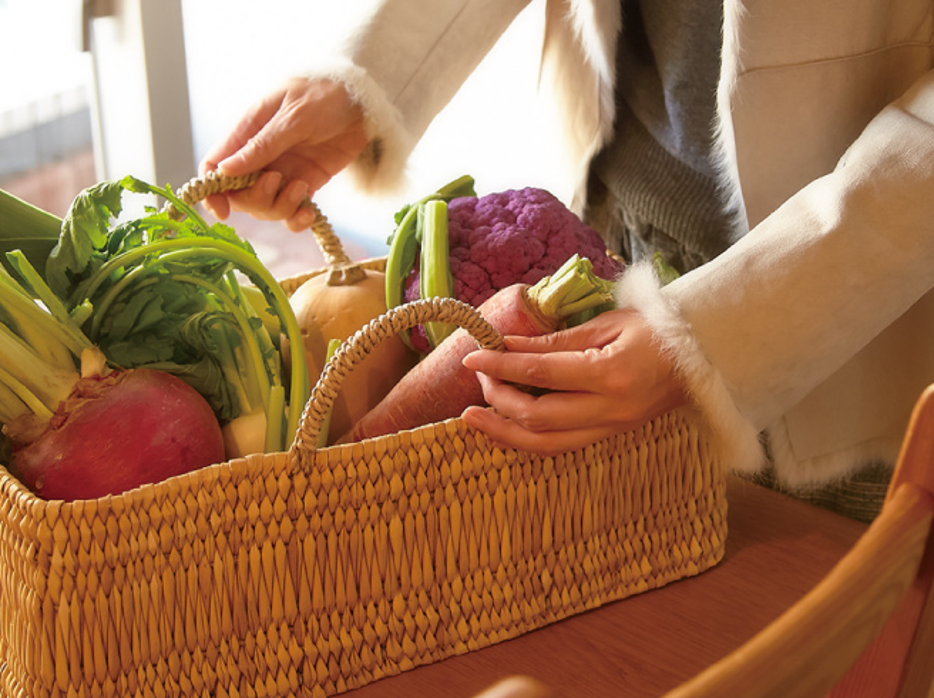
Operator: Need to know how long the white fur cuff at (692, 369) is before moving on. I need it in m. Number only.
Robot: 0.156
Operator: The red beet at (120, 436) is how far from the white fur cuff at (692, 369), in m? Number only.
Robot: 0.361
